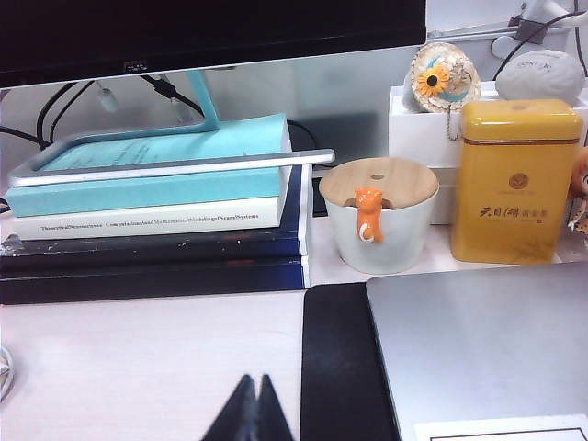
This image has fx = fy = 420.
my fingertips and the white ceramic cup, less than 60 centimetres apart? Answer yes or no.
yes
How far do I shift left or right to line up with the closed yellow metal tea tin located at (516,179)? Say it as you would aloud.
eighteen centimetres right
What distance separates the closed yellow metal tea tin from the camera? Say it as you would aloud.
thirty-four centimetres
